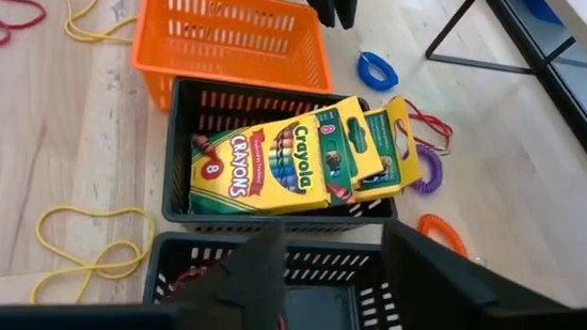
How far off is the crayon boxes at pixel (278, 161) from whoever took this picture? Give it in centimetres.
24.6cm
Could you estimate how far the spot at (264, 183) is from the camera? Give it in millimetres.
238mm
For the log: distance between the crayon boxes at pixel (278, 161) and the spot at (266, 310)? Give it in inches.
6.9in
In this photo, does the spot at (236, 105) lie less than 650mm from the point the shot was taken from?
Yes
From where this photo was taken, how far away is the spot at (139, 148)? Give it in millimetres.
272mm
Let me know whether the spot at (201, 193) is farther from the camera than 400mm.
No
